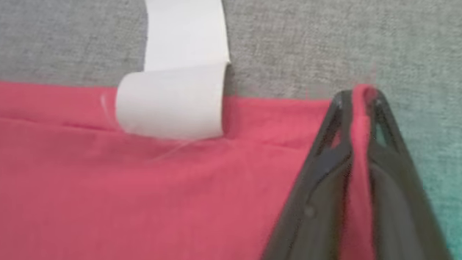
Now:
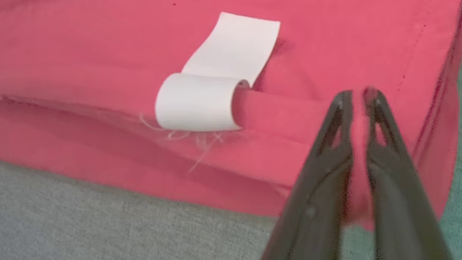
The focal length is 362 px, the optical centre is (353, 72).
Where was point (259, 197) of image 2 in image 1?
out of view
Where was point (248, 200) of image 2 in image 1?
out of view
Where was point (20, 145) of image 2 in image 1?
out of view
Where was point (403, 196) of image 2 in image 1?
on the gripper
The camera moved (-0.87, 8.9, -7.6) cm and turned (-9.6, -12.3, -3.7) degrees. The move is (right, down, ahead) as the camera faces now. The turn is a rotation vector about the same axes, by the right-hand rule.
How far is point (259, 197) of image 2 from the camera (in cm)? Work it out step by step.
In image 1: out of view, so can't triangulate
Estimated depth ≈ 15.2 cm
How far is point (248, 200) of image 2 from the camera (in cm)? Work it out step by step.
In image 1: out of view, so can't triangulate
Estimated depth ≈ 15.4 cm
